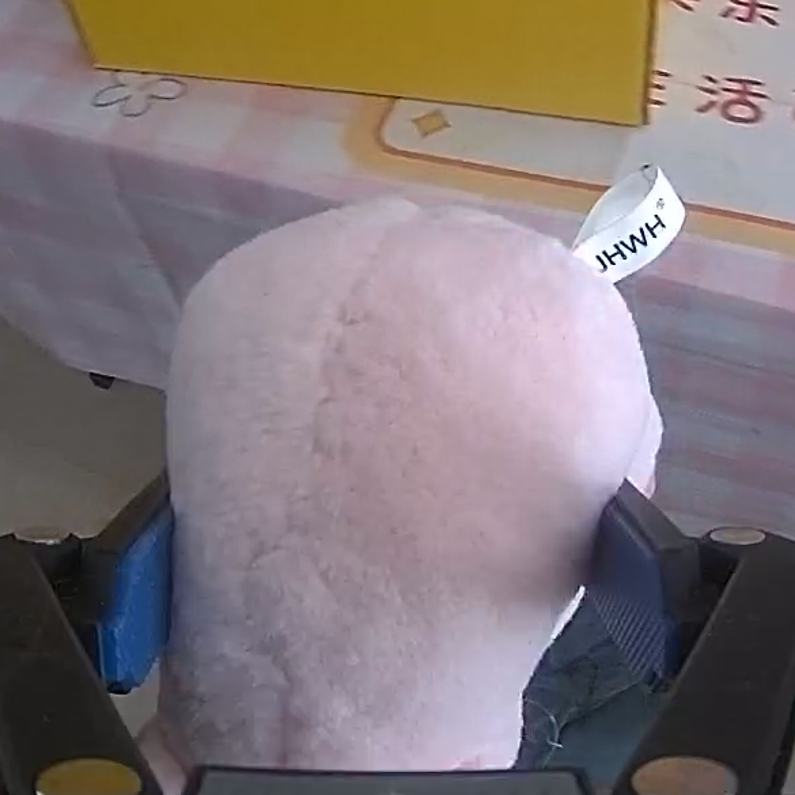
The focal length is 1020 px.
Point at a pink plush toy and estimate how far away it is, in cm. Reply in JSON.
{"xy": [401, 474], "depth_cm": 11.1}
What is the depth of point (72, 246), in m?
0.47
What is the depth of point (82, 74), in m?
0.43
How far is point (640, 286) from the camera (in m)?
0.33
